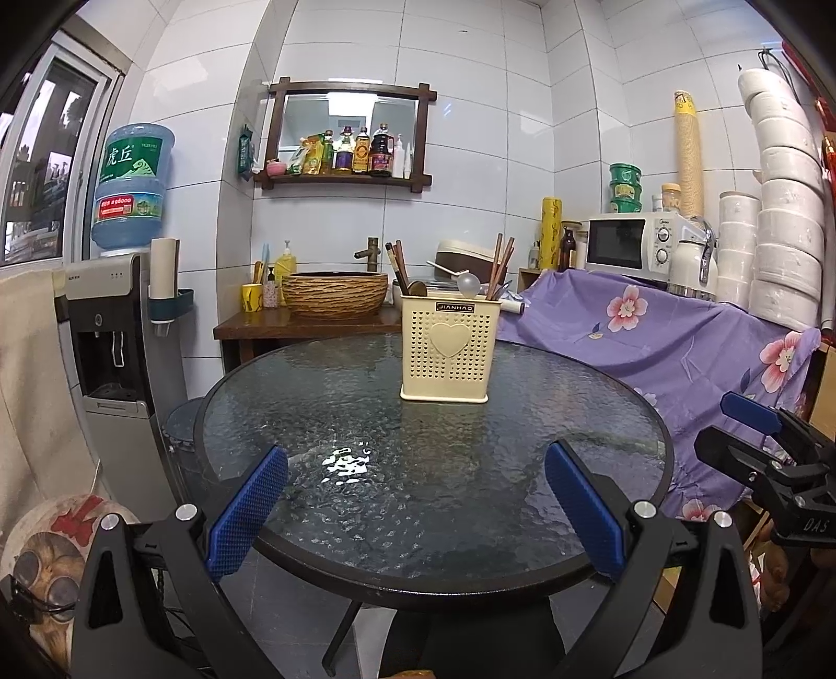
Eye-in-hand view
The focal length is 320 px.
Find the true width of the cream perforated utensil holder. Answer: 13.1 centimetres
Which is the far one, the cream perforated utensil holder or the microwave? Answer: The microwave
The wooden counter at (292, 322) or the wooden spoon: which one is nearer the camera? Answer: The wooden spoon
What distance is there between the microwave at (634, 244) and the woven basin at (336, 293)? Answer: 105.6 centimetres
